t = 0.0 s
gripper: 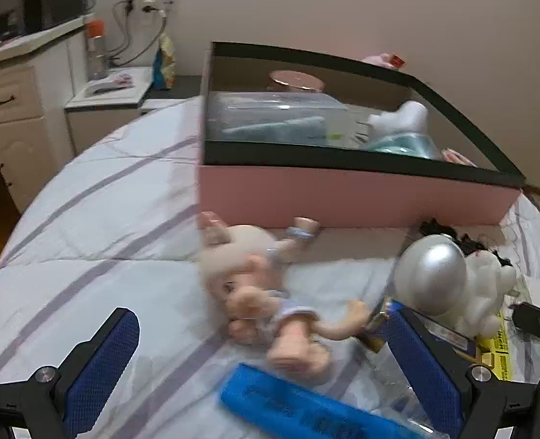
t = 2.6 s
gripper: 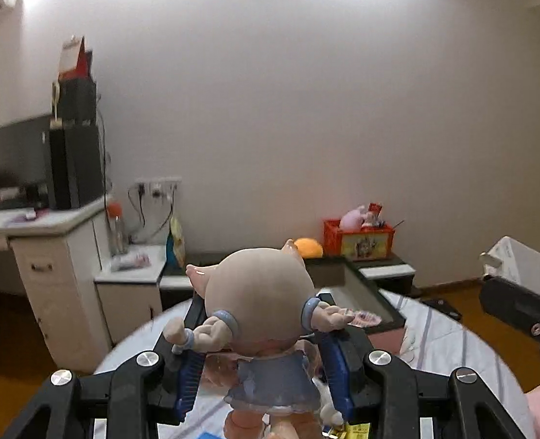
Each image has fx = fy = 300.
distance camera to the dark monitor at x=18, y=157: 113 centimeters
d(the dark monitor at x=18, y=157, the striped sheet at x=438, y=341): 181 centimeters
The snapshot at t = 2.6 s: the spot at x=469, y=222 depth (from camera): 176 centimeters
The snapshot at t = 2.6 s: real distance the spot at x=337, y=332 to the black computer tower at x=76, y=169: 132 centimeters
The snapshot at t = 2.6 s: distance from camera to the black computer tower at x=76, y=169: 107 centimeters
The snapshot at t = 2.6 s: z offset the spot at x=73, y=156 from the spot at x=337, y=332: 96 centimeters
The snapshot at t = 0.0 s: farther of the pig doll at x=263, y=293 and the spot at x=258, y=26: the spot at x=258, y=26
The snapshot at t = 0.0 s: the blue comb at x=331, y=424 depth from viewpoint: 10 centimeters
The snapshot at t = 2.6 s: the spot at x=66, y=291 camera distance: 97 centimeters
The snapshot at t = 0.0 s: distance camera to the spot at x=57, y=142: 84 centimeters
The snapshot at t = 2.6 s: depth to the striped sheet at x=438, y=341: 37 centimeters
